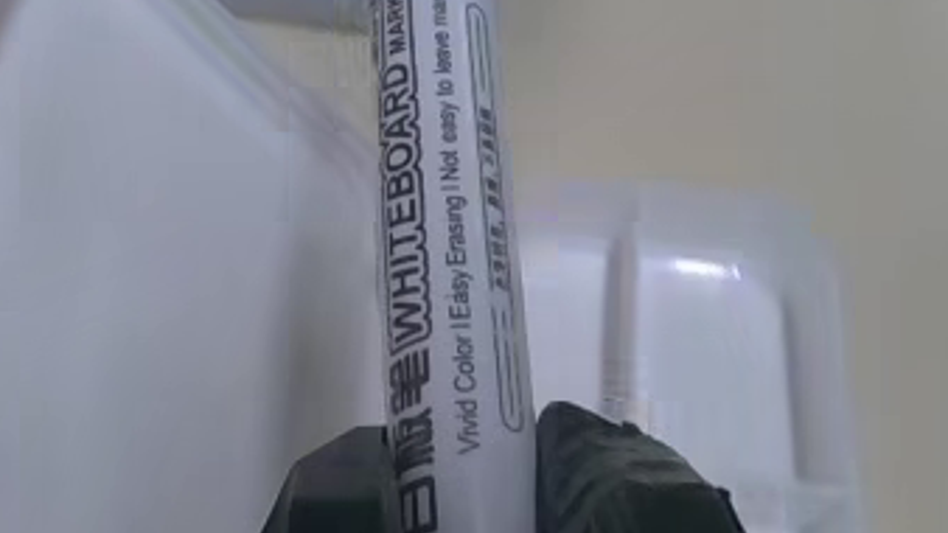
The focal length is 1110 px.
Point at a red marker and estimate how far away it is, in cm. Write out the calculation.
Position in the image: (450, 279)
Edges: (390, 436), (535, 423)
Size in the image = √((535 - 390)² + (436 - 423)²) = 146 px
Real size ≈ 1.3 cm
Distance = focal length × real size / size in the image = 1110 × 1.3 / 146 = 9.9 cm
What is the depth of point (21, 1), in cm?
16.0
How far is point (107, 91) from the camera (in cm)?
17.2
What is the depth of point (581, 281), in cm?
22.3
